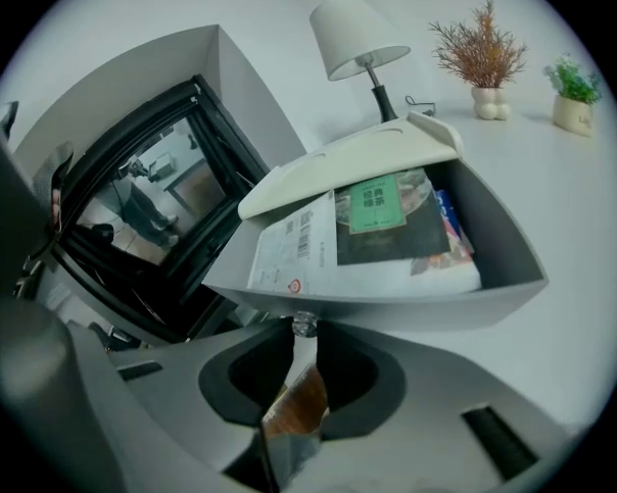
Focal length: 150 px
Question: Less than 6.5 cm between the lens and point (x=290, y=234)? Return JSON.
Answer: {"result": false}

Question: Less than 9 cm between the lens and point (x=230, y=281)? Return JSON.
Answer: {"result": false}

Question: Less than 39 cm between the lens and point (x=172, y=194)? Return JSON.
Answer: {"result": false}

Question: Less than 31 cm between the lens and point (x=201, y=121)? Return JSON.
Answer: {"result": false}

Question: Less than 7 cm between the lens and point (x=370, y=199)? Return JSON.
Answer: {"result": false}

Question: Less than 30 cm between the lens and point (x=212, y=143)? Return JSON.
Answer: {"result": false}

